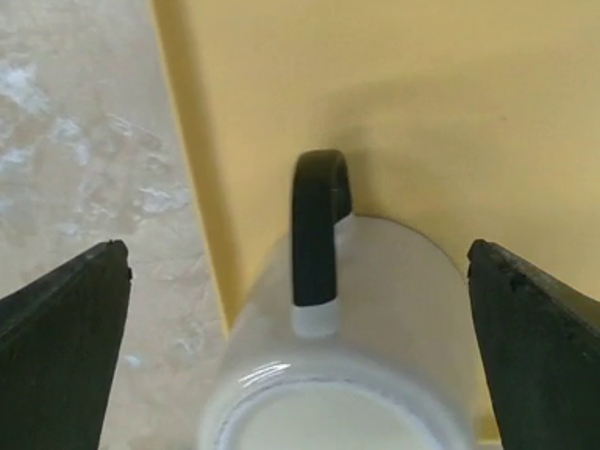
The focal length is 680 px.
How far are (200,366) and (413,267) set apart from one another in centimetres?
12.1

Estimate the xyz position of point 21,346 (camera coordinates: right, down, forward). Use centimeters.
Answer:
(-3.8, 1.6, 9.4)

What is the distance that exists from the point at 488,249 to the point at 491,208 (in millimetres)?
110

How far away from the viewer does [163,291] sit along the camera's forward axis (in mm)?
291

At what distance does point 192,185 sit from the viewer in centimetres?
25.7

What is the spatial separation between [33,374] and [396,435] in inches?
4.54

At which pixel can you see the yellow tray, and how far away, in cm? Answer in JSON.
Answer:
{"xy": [566, 25], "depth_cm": 21.6}

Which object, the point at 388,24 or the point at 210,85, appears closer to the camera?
the point at 388,24

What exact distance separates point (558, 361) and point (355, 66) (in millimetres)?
156

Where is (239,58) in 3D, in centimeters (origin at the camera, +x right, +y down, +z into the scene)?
(-2.2, -6.0, 24.2)

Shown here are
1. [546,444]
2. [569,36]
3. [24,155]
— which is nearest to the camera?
[546,444]

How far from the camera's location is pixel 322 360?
0.184m

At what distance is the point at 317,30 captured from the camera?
0.762 feet

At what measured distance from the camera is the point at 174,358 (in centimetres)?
30.5

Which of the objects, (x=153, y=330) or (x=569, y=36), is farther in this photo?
(x=153, y=330)

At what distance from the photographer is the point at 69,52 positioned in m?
0.255

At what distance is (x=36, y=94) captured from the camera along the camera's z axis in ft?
0.869

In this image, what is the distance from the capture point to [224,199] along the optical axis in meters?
0.266

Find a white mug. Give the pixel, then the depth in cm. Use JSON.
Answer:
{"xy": [341, 446], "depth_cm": 19.3}
